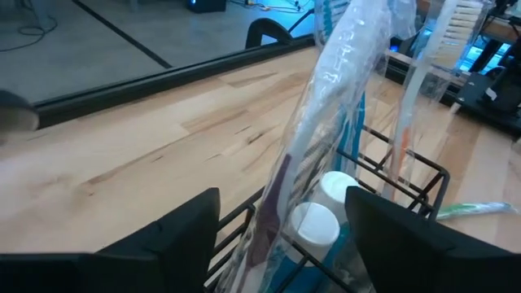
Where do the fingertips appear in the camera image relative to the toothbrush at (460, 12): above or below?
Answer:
Below.
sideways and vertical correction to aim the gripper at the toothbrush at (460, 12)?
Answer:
Right by 8.2 cm, up by 7.4 cm.
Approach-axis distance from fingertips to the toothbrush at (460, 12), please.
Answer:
3.9 cm.
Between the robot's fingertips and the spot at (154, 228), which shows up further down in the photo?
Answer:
The spot at (154, 228).
